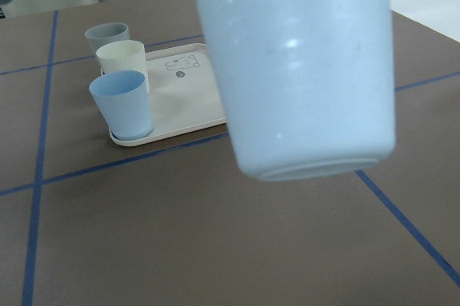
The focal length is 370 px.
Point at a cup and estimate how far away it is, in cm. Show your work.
Location: (123, 118)
Opposite edges: (115, 72), (126, 140)
Apparent size = sqrt((126 - 115)**2 + (140 - 72)**2) = 69 px
Actual size ~ 10.0 cm
Distance = focal length * actual size / apparent size = 370 * 10.0 / 69 = 53.6 cm
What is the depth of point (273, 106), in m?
0.145
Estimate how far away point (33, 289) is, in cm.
37.2
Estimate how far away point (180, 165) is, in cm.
50.6
